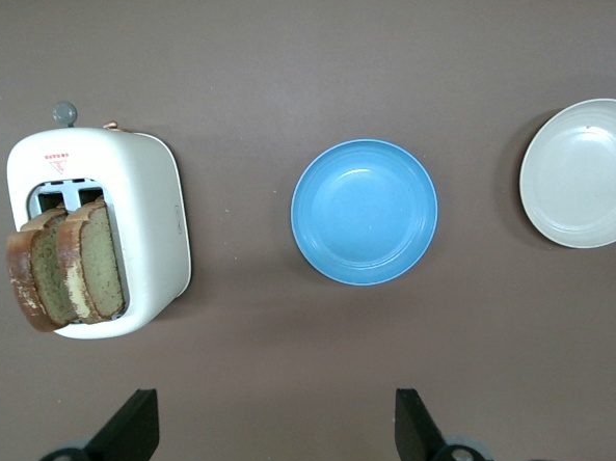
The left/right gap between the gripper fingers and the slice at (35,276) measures 8.9 inches to the left.
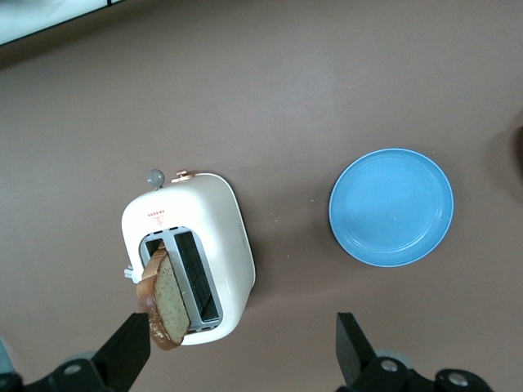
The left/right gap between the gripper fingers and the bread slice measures 4.4 inches to the left.
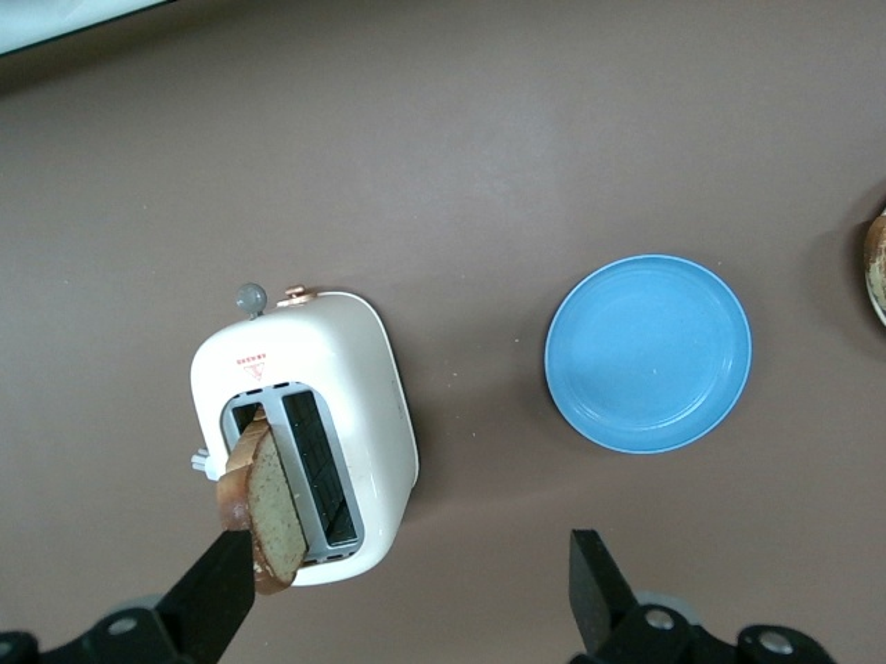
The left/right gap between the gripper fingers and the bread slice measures 4.8 inches to the left.
